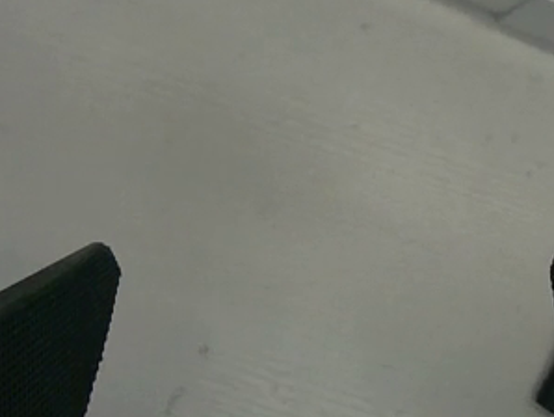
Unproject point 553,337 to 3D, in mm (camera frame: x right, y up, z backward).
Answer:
(128, -60, -327)

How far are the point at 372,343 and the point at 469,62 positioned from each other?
0.438ft

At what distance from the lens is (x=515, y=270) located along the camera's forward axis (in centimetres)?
32.4

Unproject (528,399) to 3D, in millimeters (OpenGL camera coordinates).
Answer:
(116, -88, -325)

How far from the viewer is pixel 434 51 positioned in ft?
1.048

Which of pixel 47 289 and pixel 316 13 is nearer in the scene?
pixel 47 289

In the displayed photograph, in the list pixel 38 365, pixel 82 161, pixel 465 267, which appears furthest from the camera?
pixel 465 267

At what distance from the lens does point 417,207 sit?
31.8 cm

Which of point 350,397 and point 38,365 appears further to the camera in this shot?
point 350,397

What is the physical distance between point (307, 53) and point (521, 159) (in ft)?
0.361

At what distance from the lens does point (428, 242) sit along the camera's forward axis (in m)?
0.319

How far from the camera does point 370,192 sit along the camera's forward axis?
1.035ft

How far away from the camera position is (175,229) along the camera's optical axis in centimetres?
30.4

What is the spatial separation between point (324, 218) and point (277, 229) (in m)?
0.021

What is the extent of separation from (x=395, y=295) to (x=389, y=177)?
51 mm

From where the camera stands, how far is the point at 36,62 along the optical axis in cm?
29.7

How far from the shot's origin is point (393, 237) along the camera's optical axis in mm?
317

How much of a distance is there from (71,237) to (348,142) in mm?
120

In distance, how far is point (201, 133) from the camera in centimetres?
30.6

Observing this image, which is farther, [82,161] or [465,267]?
[465,267]

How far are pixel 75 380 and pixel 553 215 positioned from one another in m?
0.255

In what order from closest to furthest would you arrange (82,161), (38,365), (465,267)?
1. (38,365)
2. (82,161)
3. (465,267)

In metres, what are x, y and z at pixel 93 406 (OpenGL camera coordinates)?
(-0.071, -0.078, -0.300)
